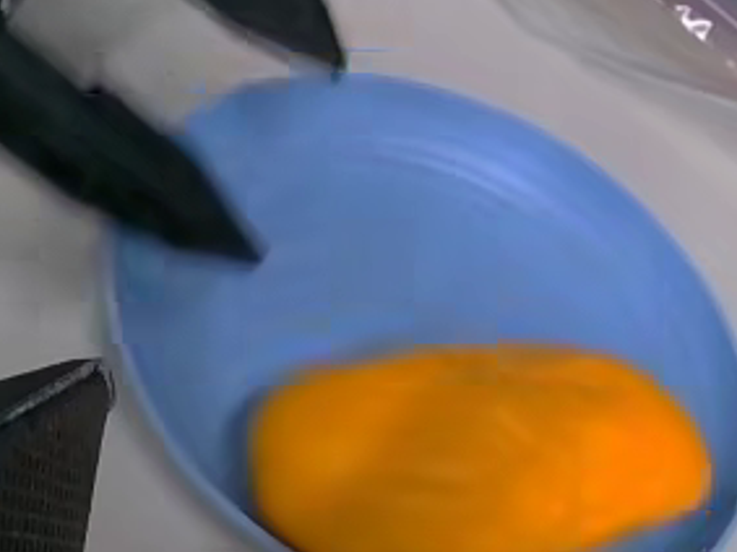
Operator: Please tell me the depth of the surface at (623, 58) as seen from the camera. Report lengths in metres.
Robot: 0.464 m
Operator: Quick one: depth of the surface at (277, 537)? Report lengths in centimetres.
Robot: 24.3 cm
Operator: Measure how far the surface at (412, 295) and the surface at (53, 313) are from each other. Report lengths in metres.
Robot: 0.116 m
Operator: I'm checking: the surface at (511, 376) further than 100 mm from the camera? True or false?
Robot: True
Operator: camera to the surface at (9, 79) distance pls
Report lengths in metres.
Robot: 0.212 m
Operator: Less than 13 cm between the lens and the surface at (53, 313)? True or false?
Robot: False
